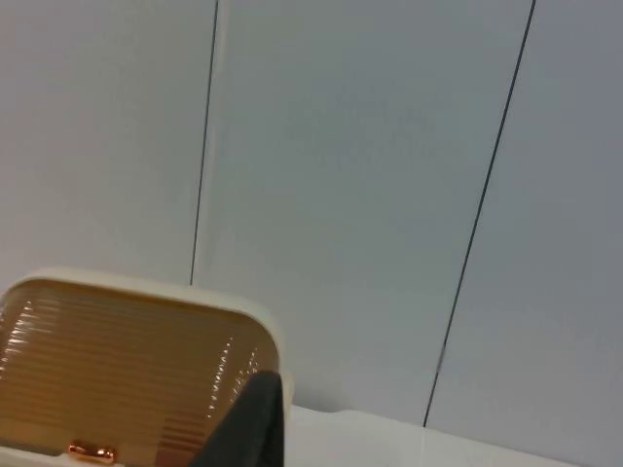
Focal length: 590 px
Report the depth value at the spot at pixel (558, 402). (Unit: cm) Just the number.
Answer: 87
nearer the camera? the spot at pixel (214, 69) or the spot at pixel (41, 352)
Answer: spot at pixel (41, 352)
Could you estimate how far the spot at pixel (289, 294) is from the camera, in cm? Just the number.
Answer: 89
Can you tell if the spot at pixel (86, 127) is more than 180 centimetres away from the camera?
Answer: nope
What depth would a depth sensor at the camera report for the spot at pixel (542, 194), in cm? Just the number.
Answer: 77
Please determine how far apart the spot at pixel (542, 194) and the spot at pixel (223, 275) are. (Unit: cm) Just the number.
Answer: 47
